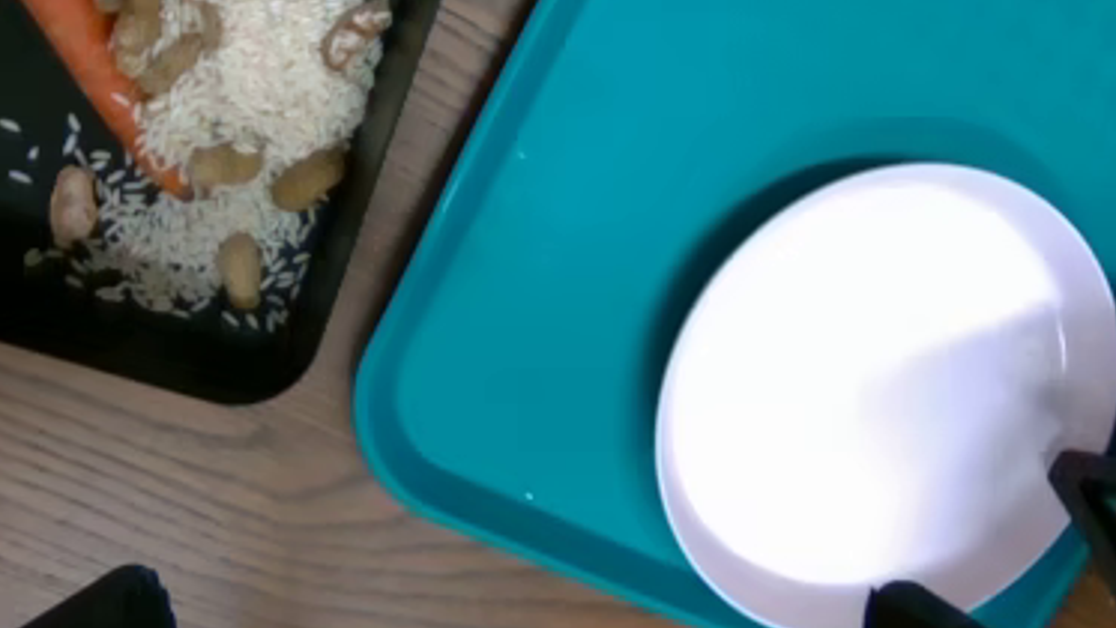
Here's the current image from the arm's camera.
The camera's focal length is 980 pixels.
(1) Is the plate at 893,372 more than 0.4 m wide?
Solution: no
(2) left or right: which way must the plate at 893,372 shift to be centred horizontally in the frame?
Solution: left
